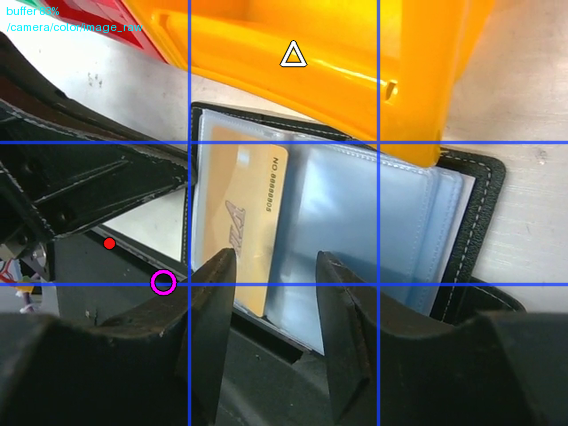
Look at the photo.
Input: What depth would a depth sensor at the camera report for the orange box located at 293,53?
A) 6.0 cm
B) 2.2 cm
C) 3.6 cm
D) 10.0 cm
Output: D)
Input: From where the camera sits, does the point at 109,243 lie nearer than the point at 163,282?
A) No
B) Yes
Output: A)
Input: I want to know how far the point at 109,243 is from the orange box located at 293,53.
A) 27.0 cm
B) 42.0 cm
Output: A)
